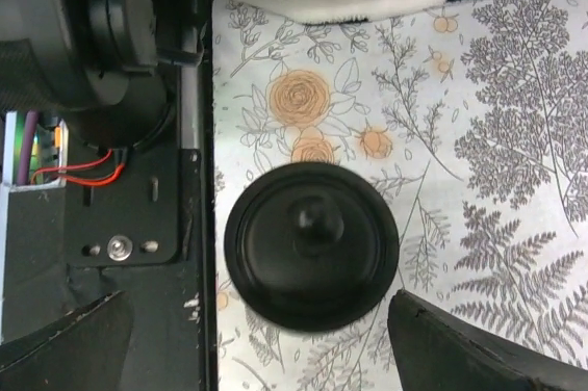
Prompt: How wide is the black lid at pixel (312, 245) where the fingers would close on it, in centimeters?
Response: 6.1 centimeters

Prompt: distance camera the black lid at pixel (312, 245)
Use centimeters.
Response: 14.5 centimeters

